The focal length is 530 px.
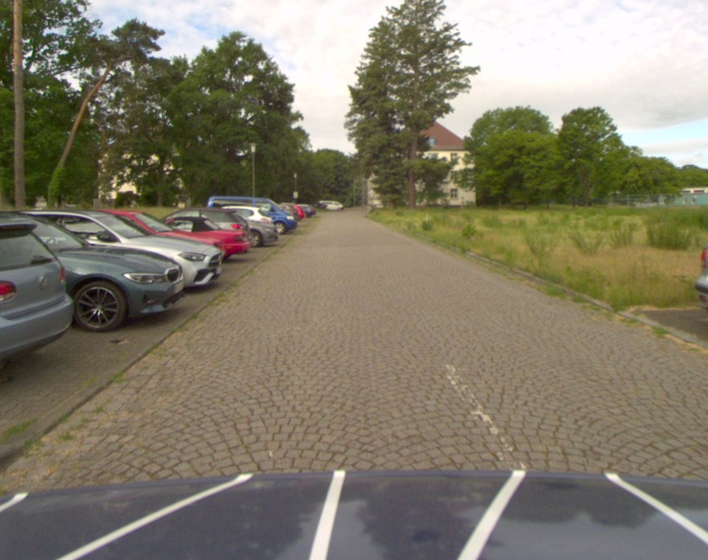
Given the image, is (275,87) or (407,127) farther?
(275,87)

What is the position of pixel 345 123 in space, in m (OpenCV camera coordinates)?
(-1.30, -21.34, 70.03)

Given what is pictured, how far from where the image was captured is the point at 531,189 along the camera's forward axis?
70732mm

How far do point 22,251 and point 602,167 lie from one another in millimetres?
57337

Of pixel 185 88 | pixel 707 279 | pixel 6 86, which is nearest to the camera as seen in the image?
pixel 707 279

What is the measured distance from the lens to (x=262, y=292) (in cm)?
1031

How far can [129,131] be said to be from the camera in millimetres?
49874

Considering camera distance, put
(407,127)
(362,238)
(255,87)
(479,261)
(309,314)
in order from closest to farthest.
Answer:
(309,314) < (479,261) < (362,238) < (407,127) < (255,87)

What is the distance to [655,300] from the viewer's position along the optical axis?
8323 mm

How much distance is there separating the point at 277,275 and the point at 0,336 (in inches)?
332

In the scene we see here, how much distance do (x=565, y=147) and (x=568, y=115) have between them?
3.52 m

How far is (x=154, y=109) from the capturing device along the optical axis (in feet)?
199

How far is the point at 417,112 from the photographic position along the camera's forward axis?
61.9 m

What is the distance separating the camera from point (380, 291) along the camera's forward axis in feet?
32.4

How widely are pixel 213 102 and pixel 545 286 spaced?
228 feet

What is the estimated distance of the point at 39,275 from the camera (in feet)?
16.0

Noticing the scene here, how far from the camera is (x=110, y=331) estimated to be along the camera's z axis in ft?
22.3

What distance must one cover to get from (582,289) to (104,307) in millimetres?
7630

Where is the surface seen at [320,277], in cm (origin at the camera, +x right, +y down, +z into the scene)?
(-76, -8, 1174)

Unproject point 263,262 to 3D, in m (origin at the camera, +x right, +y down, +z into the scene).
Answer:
(-2.61, -0.53, 15.21)

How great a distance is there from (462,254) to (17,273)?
13.4 meters

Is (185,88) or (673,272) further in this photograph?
(185,88)
